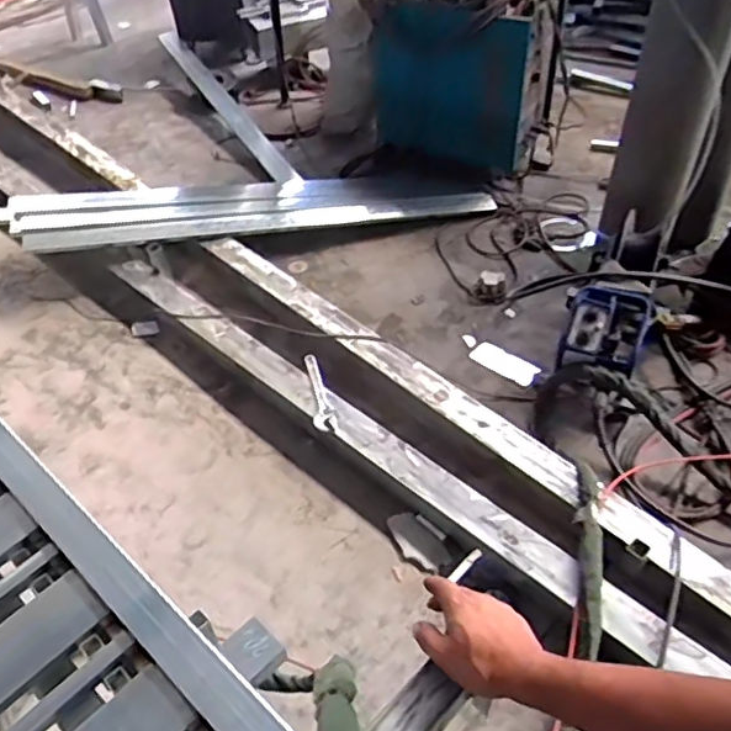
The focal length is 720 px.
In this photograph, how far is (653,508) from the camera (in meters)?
1.747

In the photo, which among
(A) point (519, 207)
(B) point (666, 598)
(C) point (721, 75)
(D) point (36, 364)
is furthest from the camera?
(A) point (519, 207)

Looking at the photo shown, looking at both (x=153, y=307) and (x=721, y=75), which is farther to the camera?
(x=153, y=307)

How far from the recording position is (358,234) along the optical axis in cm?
259.9

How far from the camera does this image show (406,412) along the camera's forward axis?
201.7 cm

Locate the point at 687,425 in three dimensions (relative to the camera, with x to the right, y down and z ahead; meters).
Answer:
(0.911, 0.174, 2.097)

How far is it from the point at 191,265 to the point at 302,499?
101.7cm

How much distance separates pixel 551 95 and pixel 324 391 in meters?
1.478

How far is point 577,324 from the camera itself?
1.891m

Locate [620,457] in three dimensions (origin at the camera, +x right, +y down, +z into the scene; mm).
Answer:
(668, 245, 1925)

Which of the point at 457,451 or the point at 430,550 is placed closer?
the point at 430,550

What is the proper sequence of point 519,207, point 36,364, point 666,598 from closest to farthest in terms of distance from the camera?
point 666,598 → point 36,364 → point 519,207

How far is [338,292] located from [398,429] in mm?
539

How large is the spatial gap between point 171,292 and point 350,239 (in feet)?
2.197

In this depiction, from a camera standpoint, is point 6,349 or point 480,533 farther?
point 6,349

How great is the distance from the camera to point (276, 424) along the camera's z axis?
2.082 metres

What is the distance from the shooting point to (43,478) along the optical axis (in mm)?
845

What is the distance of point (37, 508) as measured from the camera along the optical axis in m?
0.822

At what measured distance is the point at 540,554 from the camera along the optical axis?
5.284 ft

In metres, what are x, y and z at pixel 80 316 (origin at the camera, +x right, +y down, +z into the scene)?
(-0.958, -0.166, 2.369)

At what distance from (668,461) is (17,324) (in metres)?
2.041

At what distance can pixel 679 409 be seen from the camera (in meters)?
2.131

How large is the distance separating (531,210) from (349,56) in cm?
87.9
